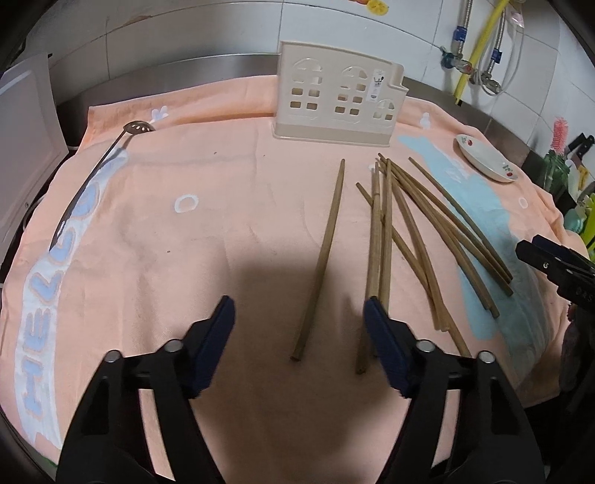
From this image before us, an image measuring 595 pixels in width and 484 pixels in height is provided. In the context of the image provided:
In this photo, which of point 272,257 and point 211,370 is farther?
point 272,257

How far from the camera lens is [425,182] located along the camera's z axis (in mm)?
286

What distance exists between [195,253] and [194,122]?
10.62 inches

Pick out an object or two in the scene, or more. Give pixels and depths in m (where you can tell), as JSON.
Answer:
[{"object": "white appliance", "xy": [22, 134]}, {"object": "slotted metal spoon", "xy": [137, 128], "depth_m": 0.252}, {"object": "peach towel", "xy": [186, 261], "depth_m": 0.160}, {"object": "cream utensil holder", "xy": [338, 101], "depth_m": 0.264}]

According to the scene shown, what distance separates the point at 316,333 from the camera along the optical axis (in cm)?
14.0

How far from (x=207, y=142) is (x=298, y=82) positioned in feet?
0.474

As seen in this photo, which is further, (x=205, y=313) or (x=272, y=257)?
(x=272, y=257)

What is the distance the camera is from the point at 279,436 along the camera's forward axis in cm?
9.4

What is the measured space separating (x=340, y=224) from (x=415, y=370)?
0.154 m

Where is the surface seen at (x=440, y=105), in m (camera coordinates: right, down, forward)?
(0.341, -0.325, 0.404)

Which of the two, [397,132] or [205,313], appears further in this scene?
[397,132]

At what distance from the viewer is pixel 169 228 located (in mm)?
178

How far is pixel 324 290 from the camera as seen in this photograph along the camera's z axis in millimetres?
161

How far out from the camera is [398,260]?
0.188 m

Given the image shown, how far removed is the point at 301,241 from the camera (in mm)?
187

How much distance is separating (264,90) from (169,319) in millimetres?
358

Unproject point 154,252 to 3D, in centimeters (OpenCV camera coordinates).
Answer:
(-11.8, 1.0, 15.9)

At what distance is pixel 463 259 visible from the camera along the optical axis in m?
0.192
